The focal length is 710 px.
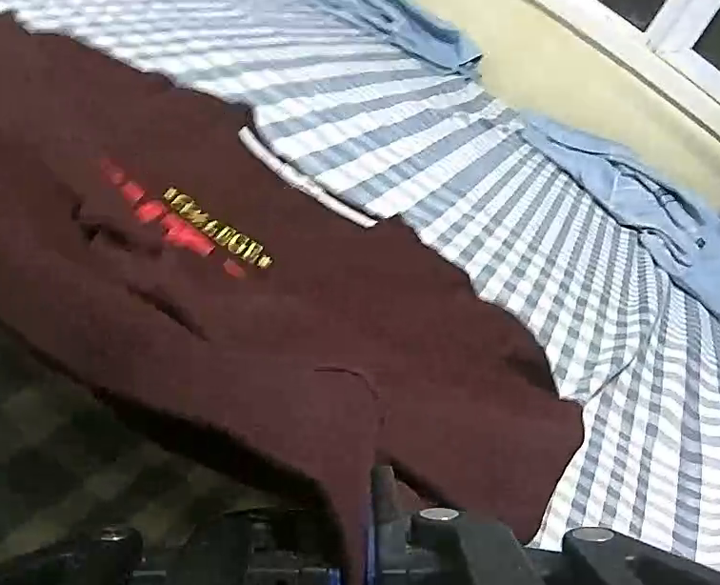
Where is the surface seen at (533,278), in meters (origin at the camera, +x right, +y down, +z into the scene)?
(0.209, -0.017, 0.845)

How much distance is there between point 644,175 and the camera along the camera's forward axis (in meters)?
1.36

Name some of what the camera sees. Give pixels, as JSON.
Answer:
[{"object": "red-and-gold logo", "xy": [184, 223]}]

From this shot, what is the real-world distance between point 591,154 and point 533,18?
329 mm

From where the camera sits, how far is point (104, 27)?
0.81 meters

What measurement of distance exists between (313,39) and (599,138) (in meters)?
0.66

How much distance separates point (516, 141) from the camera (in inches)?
51.99

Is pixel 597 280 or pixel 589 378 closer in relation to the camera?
pixel 589 378

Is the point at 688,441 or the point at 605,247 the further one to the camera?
the point at 605,247

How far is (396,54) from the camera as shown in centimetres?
140.5

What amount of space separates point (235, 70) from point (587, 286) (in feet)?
1.78

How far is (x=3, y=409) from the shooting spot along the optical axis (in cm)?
33.8

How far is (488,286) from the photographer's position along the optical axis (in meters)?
0.76

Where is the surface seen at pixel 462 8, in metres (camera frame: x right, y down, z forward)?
(0.228, -0.633, 1.493)

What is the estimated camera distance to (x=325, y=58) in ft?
3.67

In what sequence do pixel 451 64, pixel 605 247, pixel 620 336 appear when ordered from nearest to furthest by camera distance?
pixel 620 336, pixel 605 247, pixel 451 64

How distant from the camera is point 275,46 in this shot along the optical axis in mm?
1048

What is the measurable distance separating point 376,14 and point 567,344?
96.2cm
